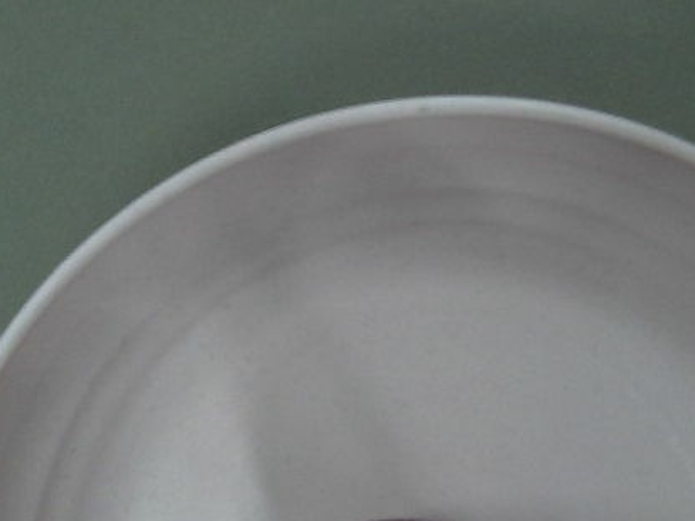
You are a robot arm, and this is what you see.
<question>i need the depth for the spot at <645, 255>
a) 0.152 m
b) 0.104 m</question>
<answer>a) 0.152 m</answer>
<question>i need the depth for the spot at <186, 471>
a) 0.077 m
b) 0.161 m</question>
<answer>b) 0.161 m</answer>
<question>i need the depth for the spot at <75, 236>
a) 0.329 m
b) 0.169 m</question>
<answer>b) 0.169 m</answer>
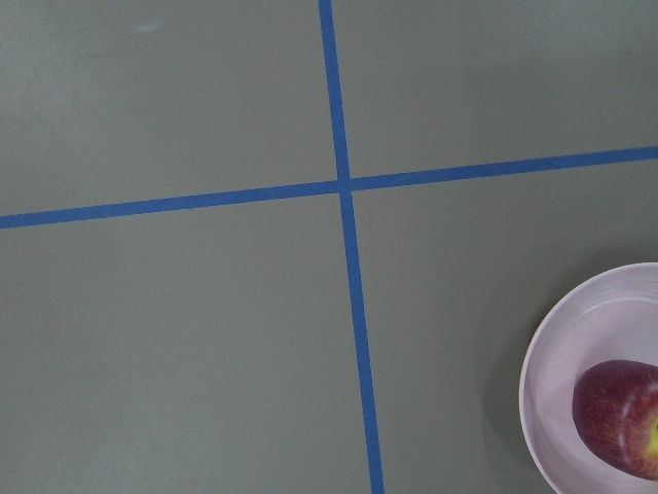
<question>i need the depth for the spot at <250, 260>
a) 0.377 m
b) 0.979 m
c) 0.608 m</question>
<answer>a) 0.377 m</answer>
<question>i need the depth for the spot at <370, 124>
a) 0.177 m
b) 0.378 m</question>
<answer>b) 0.378 m</answer>
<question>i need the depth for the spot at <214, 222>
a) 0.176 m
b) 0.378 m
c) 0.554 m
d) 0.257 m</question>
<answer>b) 0.378 m</answer>
